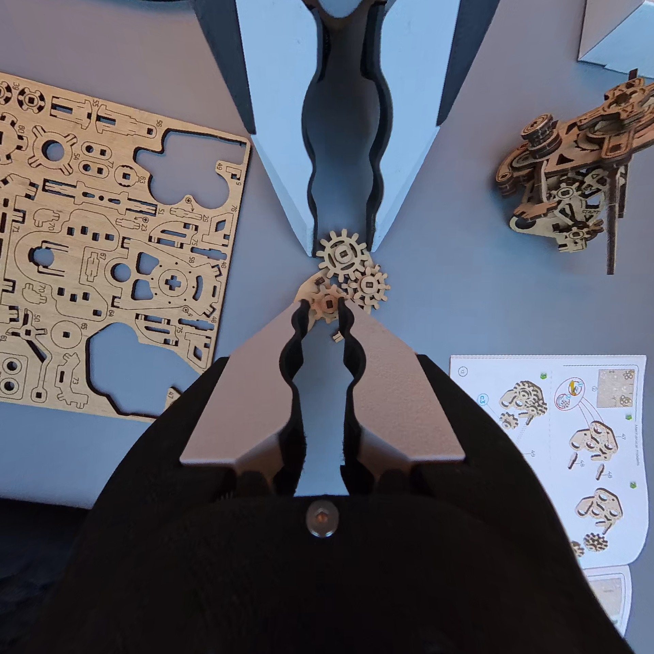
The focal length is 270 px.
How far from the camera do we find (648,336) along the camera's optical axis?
0.188 m

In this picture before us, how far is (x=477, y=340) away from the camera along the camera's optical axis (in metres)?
0.176

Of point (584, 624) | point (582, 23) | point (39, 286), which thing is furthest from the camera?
point (582, 23)

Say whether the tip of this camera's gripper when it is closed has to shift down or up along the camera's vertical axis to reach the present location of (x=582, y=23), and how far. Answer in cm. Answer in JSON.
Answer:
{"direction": "up", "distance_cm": 17.2}

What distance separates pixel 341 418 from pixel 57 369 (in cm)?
16.1

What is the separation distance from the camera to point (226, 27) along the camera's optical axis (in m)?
0.087

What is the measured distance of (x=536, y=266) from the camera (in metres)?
0.177

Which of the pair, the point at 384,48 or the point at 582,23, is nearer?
the point at 384,48

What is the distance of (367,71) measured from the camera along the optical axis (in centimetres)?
11.5

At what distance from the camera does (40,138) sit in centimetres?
14.1

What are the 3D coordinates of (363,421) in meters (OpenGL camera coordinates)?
(0.010, -0.025, -0.073)

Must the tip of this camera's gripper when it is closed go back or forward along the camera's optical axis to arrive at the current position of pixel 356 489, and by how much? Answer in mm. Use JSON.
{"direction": "forward", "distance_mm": 21}

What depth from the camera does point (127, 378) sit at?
156mm

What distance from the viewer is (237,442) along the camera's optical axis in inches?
2.65

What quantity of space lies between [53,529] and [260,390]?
16.4 cm

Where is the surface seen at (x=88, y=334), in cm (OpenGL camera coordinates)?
(-13.0, -0.4, -15.0)

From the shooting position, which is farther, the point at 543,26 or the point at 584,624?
the point at 543,26

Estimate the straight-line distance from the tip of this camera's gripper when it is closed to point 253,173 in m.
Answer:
0.083

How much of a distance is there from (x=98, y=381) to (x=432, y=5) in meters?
0.220

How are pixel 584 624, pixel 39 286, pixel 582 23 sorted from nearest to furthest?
pixel 584 624, pixel 39 286, pixel 582 23

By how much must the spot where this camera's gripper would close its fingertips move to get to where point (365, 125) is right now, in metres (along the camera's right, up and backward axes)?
(0.024, 0.104, -0.006)

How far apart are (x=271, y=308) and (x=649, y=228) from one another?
254 mm

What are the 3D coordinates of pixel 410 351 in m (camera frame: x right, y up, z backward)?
(0.030, -0.009, -0.098)

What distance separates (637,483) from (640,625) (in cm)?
11.4

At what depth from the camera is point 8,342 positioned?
146 millimetres

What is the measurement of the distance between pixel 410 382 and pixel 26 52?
0.243 m

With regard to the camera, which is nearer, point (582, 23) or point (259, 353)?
point (259, 353)
